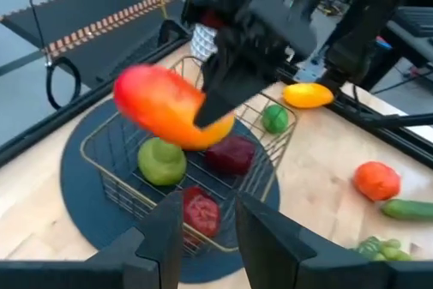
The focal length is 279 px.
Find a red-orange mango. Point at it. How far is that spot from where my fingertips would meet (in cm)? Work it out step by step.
Where the fingertips would meet: pixel (208, 205), depth ~ 11.0 cm
Red-orange mango: pixel (167, 104), depth ~ 26.9 cm
Ahead = object depth - fingertip depth = 26.9 - 11.0 = 15.9 cm
Right of the fingertips ~ -2.4 cm
Down from the fingertips ~ -6.9 cm
Straight-line distance = sqrt(ahead**2 + right**2 + down**2) = sqrt(15.9**2 + (-2.4)**2 + (-6.9)**2) = 17.5 cm
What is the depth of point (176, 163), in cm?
42.1
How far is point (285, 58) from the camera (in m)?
0.221
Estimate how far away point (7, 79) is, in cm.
161.0
